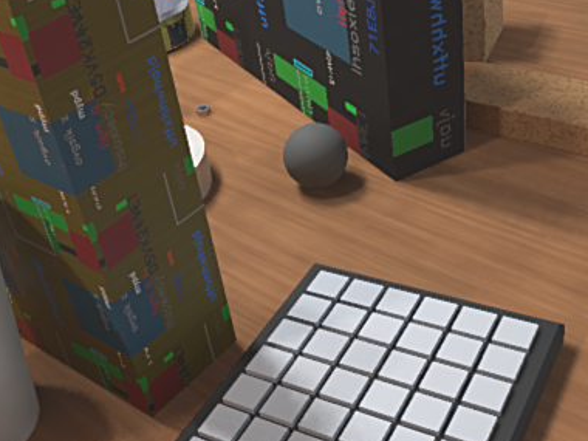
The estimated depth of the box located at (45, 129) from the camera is 30.2 cm.
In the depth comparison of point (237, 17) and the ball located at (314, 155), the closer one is the ball located at (314, 155).
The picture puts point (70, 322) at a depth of 38.8 cm.
